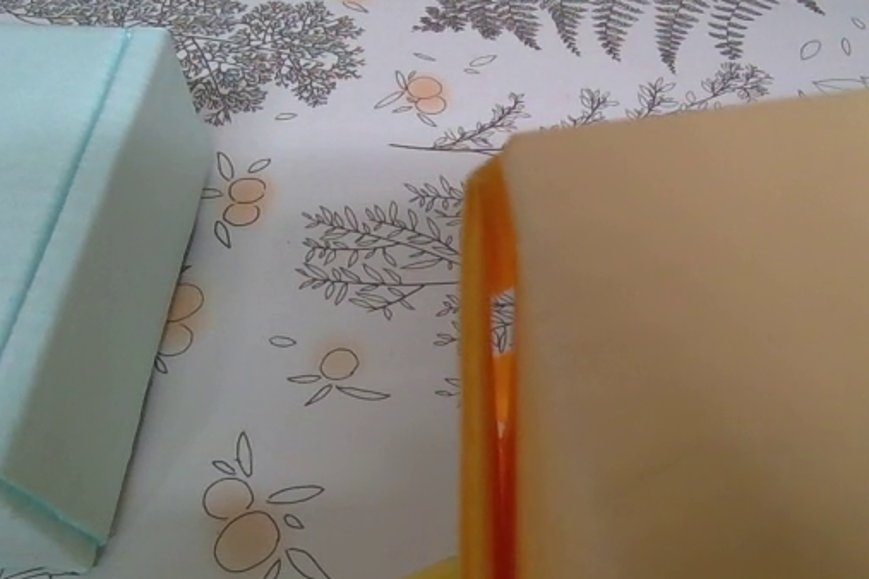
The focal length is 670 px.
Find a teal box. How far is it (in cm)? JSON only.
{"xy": [76, 155], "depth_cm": 12.3}
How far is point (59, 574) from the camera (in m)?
0.126
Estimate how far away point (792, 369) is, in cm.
6.7
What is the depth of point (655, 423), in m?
0.066
